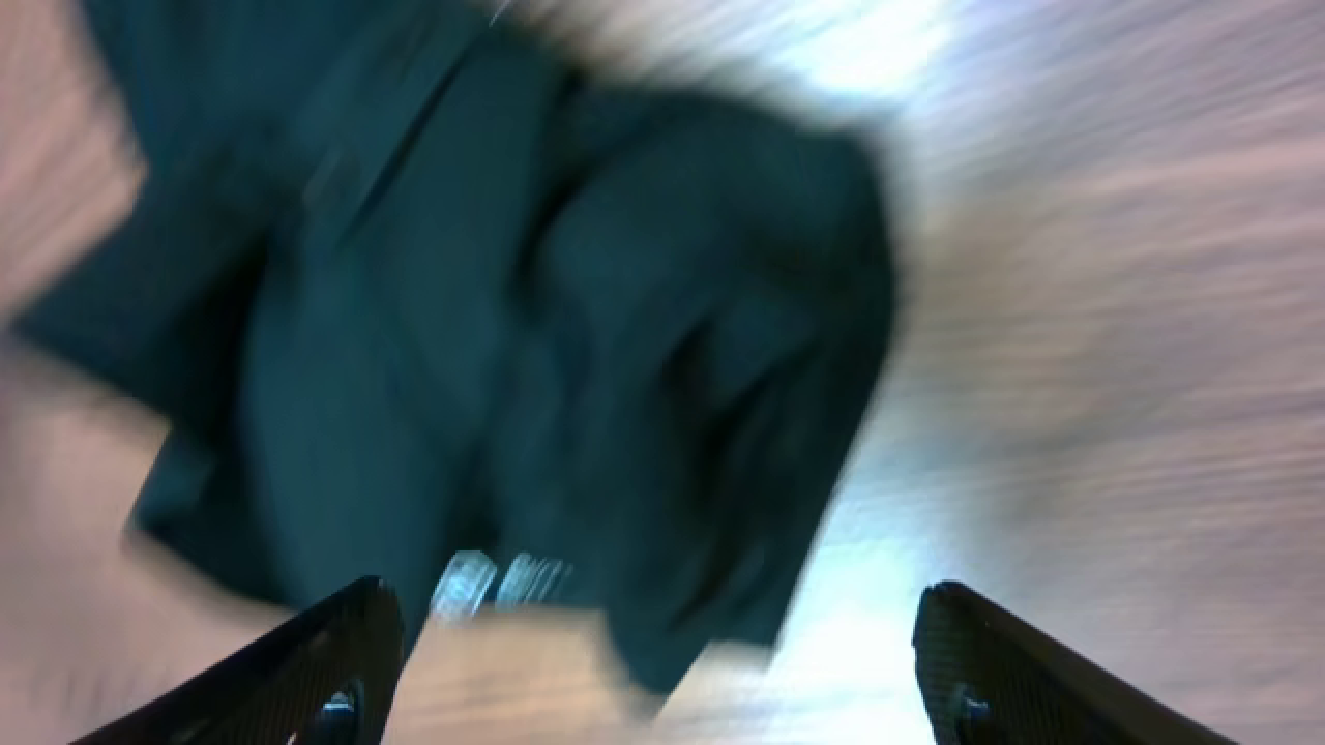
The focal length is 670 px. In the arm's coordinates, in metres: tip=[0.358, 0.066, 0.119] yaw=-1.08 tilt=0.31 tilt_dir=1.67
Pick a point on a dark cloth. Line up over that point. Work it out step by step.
Dark cloth: at (481, 290)
Spot straight below the gripper: (775, 362)
Gap right in the image: about -0.098 m
Gap up in the image: about 0.018 m
Image right, in the arm's axes = (cos(yaw), sin(yaw)) = (cos(-1.08), sin(-1.08)) = (0.471, -0.882)
Image up, in the arm's axes = (-sin(yaw), cos(yaw)) = (0.882, 0.471)
Move = gap right * image right + gap up * image up = -0.098 * (0.471, -0.882) + 0.018 * (0.882, 0.471) = (-0.030, 0.095) m
Goal = tip + move = (0.358, 0.066) + (-0.030, 0.095) = (0.328, 0.161) m
Distance to move = sqrt((-0.030)^2 + 0.095^2) = 0.100 m
Lined up before the move (within 0.02 m)? 0.100 >= 0.02, so no
